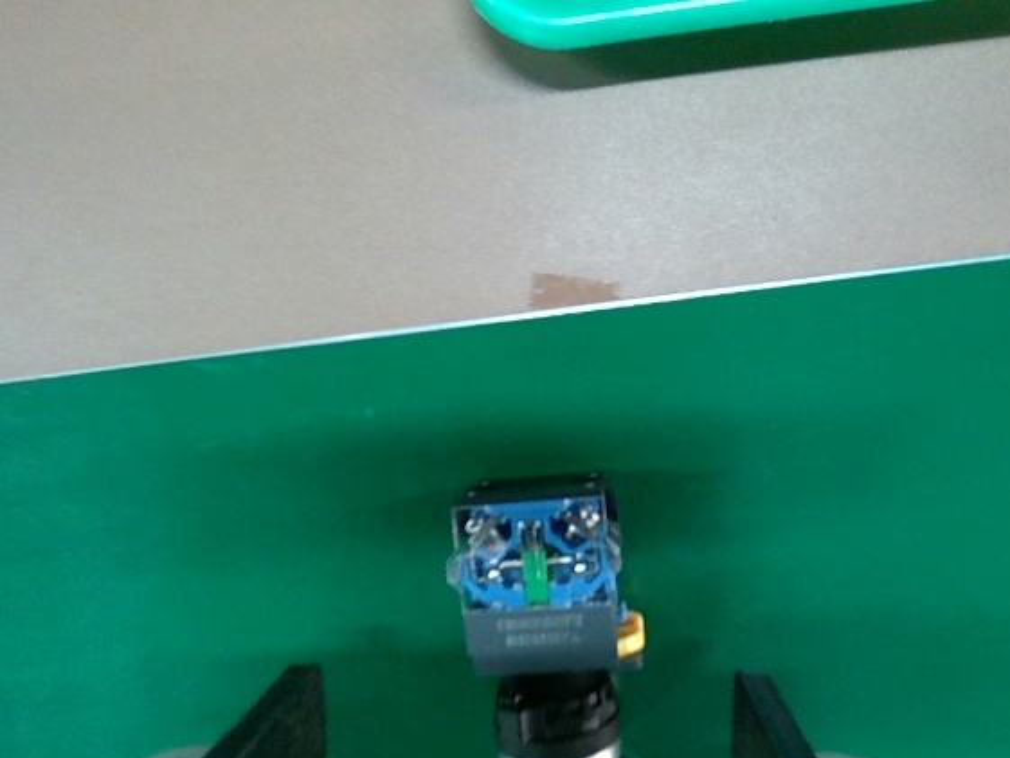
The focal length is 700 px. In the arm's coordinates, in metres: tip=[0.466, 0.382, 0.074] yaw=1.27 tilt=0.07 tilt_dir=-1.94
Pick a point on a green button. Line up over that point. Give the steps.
Green button: pixel (537, 622)
Spot straight below the gripper: (534, 688)
Error right in the image ≈ 0.003 m
Error up in the image ≈ 0.022 m
Image right, in the arm's axes = (cos(yaw), sin(yaw)) = (cos(1.27), sin(1.27)) = (0.296, 0.955)
Image up, in the arm's axes = (-sin(yaw), cos(yaw)) = (-0.955, 0.296)
Move = error right × image right + error up × image up = 0.003 × (0.296, 0.955) + 0.022 × (-0.955, 0.296) = (-0.020, 0.009) m
Goal = tip + move = (0.466, 0.382) + (-0.020, 0.009) = (0.446, 0.391) m
Length of the move = √((-0.020)² + 0.009²) = 0.022 m
Lined up before the move (within 0.02 m)? 0.022 ≥ 0.02, so no
